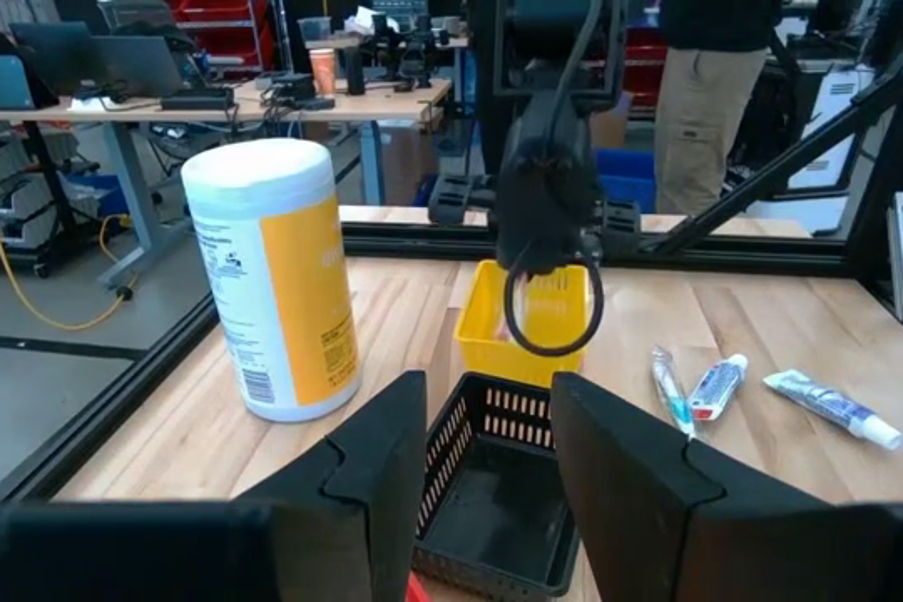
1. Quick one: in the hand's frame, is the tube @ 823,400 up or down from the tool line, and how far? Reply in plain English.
In gripper coordinates, the vertical correction needed to align with the tube @ 823,400 is 164 mm down.
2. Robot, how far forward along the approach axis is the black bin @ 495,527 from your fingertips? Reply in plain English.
Projected onto the approach axis, the distance from the fingertips to the black bin @ 495,527 comes to 194 mm.
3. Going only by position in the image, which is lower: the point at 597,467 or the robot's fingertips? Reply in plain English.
In the image, the point at 597,467 appears lower than the robot's fingertips.
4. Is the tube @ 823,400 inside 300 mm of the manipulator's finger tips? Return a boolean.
False
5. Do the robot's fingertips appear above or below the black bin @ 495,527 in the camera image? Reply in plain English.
The robot's fingertips appear above the black bin @ 495,527 in the camera image.
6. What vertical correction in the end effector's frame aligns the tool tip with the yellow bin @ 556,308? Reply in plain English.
The up/down offset of the yellow bin @ 556,308 from the tool axis, in the gripper's frame, is 131 mm down.
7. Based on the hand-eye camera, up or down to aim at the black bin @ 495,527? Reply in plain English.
In this camera frame, the fingers aim at the black bin @ 495,527 once they move down.
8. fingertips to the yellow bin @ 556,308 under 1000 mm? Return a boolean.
True
